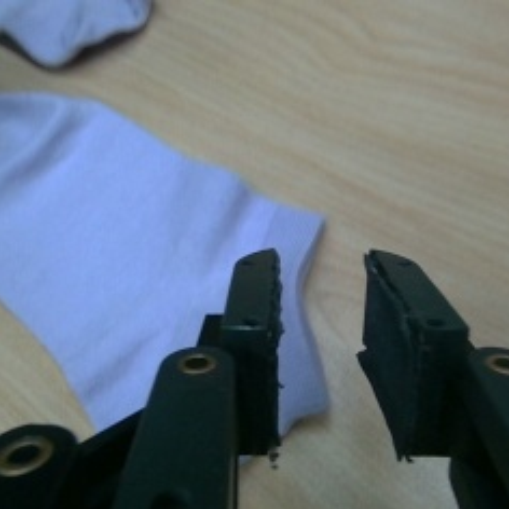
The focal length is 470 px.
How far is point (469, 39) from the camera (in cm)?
20.0
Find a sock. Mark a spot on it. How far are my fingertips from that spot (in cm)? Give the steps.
Where the fingertips would meet: pixel (318, 285), depth ≈ 11.2 cm
Sock: pixel (100, 227), depth ≈ 16.6 cm
Forward = object depth - fingertip depth = 16.6 - 11.2 = 5.4 cm
Right of the fingertips ≈ -7.3 cm
Down from the fingertips ≈ -1.7 cm
Total distance = √(forward² + right² + down²) = √(5.4² + (-7.3)² + (-1.7)²) = 9.2 cm
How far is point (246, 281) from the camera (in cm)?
8.6
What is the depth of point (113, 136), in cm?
18.8
